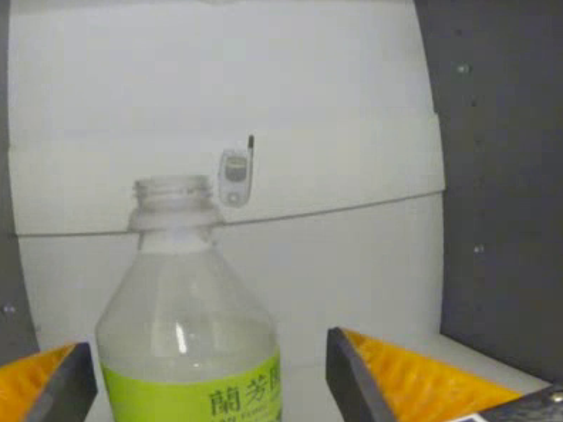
Prompt: what depth is point <431, 289> at
Measure in inches.
Response: 15.7

Prompt: Estimate the true distance between point <508, 141> and point <154, 287>. Measure in inches.
Response: 10.6

Prompt: Estimate depth: point <347, 114>. Measure in inches.
Response: 14.0

Prompt: Depth reading at point <154, 287>, in inches?
Response: 5.5

Prompt: I'm trying to figure out if point <239, 407> or point <508, 141> is closer to the camera. Which?
Response: point <239, 407>

